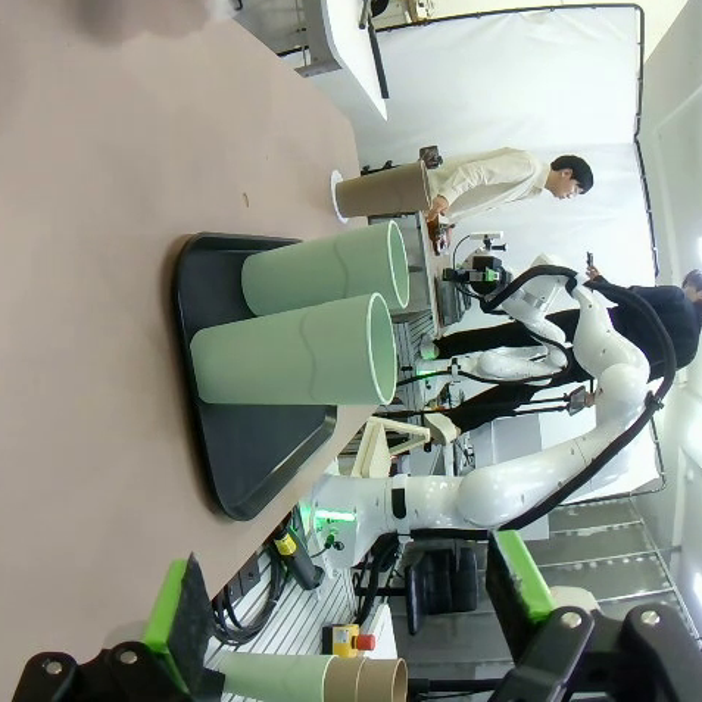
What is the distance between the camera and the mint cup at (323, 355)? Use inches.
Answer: The camera is 14.5 in from the mint cup at (323, 355).
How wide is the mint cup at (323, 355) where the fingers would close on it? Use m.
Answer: The mint cup at (323, 355): about 0.069 m.
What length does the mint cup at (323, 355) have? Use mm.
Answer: It comes to about 164 mm.
